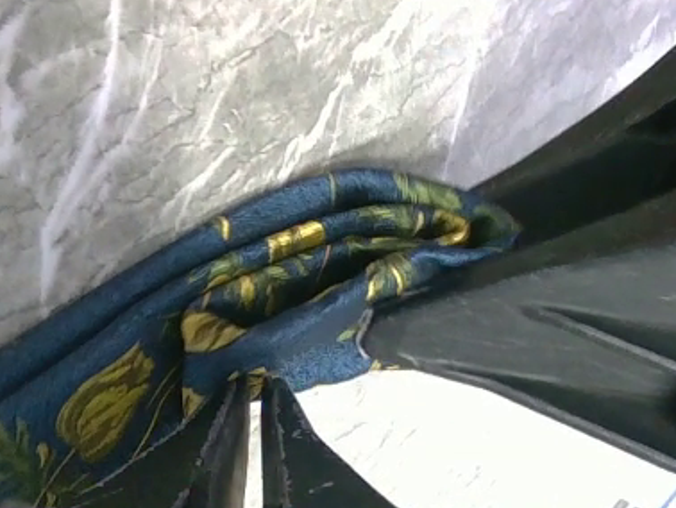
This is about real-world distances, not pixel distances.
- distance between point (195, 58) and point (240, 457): 0.068 m.
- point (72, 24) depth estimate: 0.104 m.
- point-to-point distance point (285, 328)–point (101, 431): 0.041 m.
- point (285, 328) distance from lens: 0.140 m.
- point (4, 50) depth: 0.098 m.
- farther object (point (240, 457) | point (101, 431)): Point (101, 431).
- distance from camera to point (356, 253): 0.155 m.
